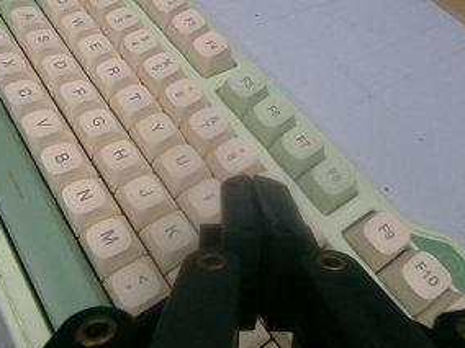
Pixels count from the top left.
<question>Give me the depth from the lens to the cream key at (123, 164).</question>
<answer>Roughly 13cm</answer>
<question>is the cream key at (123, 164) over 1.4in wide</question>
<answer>No</answer>
